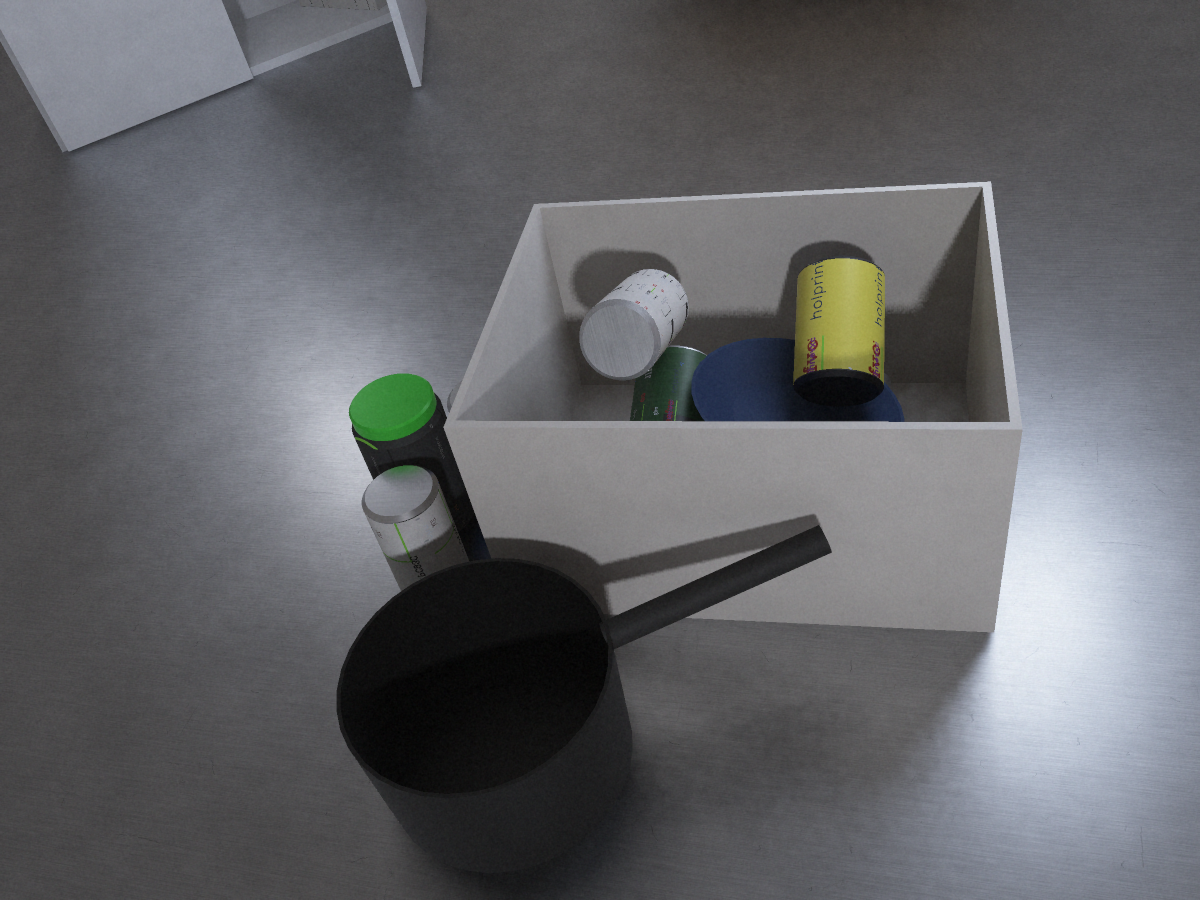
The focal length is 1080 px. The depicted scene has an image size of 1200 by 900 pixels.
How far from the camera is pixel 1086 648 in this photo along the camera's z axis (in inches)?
32.52

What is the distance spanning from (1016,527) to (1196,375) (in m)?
0.260

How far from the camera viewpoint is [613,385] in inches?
44.72

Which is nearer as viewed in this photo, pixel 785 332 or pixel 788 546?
pixel 788 546

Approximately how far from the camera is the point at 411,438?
0.930m

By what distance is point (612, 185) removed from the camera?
143.3cm

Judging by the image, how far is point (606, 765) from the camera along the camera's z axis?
766 millimetres

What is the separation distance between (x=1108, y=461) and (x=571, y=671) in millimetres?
506

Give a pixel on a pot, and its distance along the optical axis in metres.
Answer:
(510, 701), 0.874 metres

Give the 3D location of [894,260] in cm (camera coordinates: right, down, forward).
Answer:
(26.3, -16.9, 96.8)

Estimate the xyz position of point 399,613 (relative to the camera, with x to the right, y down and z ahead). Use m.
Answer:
(-0.154, 0.126, 0.835)

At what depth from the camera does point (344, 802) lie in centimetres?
83.8

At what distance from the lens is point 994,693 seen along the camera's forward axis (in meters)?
0.812

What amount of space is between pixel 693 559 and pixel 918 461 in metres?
0.201

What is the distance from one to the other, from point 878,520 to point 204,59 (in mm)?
1537

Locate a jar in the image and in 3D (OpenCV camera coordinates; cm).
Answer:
(408,435), at (-16.4, -1.2, 93.0)

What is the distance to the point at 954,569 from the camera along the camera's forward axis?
0.806m

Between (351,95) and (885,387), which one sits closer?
(885,387)

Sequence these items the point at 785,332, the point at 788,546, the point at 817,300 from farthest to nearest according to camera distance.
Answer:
the point at 785,332 → the point at 817,300 → the point at 788,546
